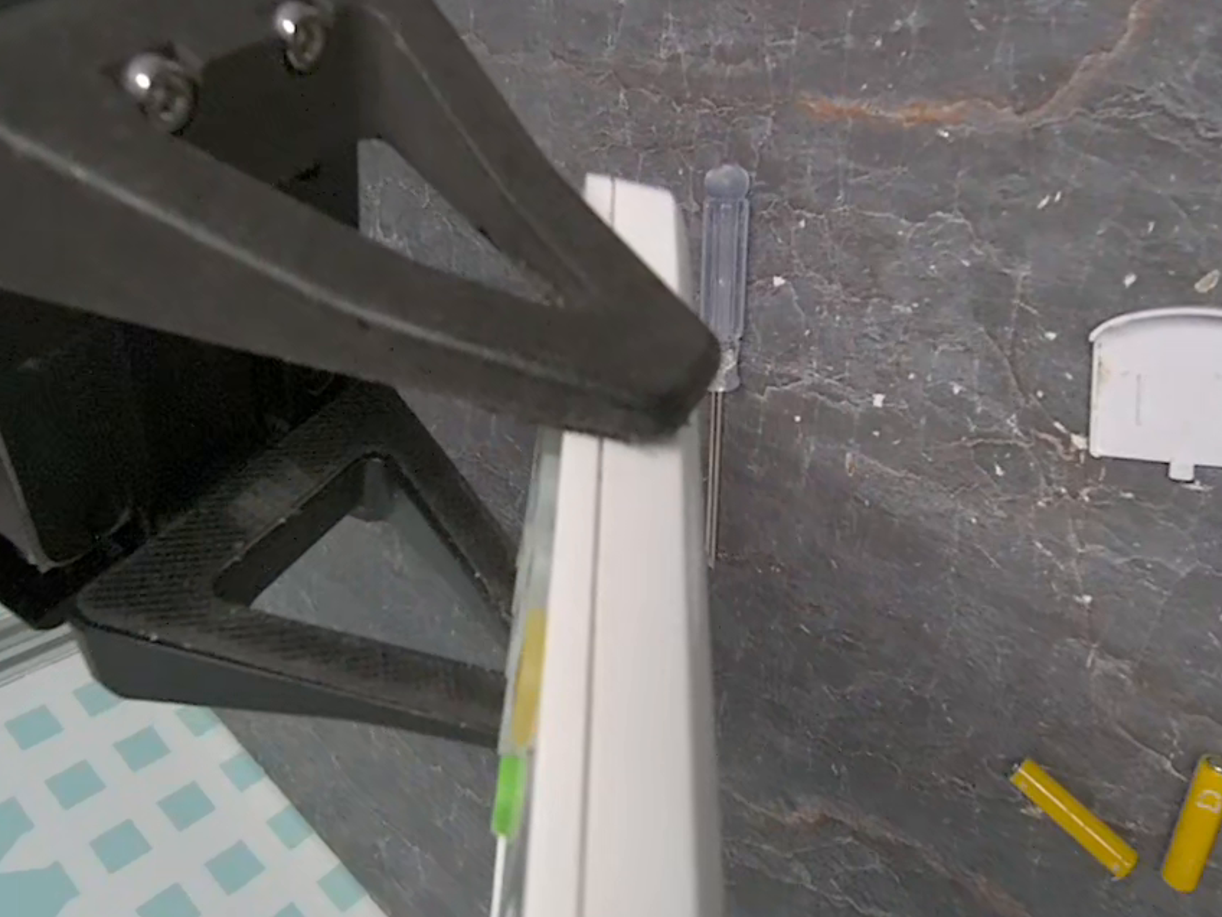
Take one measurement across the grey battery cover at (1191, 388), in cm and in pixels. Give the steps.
True size ≈ 4.7 cm
Edge pixels: (1188, 481), (1195, 306)
Size in pixels = √((1195 - 1188)² + (481 - 306)²) = 175 px
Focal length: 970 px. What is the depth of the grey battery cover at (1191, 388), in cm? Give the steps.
Distance from the camera = focal length × true size / size in pixels = 970 × 4.7 / 175 = 26.1 cm
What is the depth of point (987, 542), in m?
0.32
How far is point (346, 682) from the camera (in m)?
0.14
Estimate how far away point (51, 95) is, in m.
0.09
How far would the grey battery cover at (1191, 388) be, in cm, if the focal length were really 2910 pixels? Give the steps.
Distance from the camera = focal length × true size / size in pixels = 2910 × 4.7 / 175 = 78.2 cm
